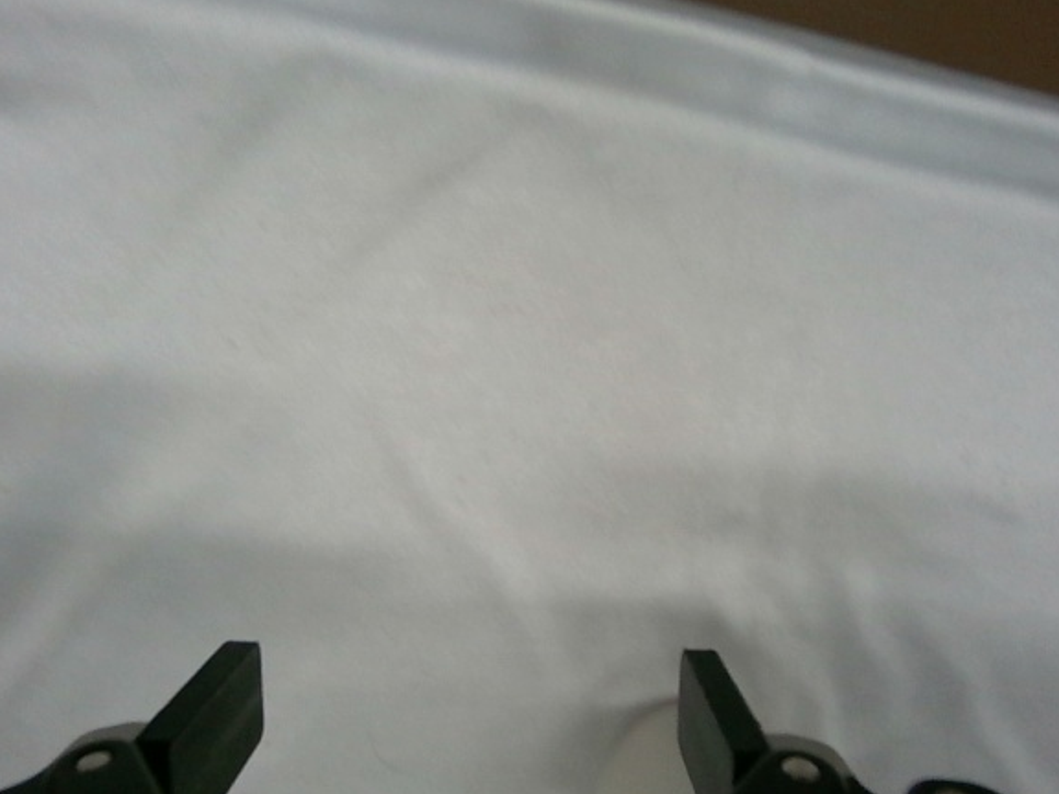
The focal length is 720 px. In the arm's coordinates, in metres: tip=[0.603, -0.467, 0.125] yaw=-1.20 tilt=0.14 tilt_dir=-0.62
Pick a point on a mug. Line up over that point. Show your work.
Mug: pixel (635, 787)
Where the gripper would land: (455, 564)
Offset right in the picture ≈ 0.072 m
Offset up in the picture ≈ -0.098 m
Picture right, in the arm's axes = (cos(yaw), sin(yaw)) = (cos(-1.20), sin(-1.20)) = (0.362, -0.932)
Picture up, in the arm's axes = (-sin(yaw), cos(yaw)) = (0.932, 0.362)
Move = offset right × picture right + offset up × picture up = 0.072 × (0.362, -0.932) + (-0.098) × (0.932, 0.362) = (-0.065, -0.103) m
Target = tip + move = (0.603, -0.467) + (-0.065, -0.103) = (0.538, -0.570) m
Distance to move = √((-0.065)² + (-0.103)²) = 0.122 m
Lined up to begin with (within 0.02 m)? 0.122 ≥ 0.02, so no
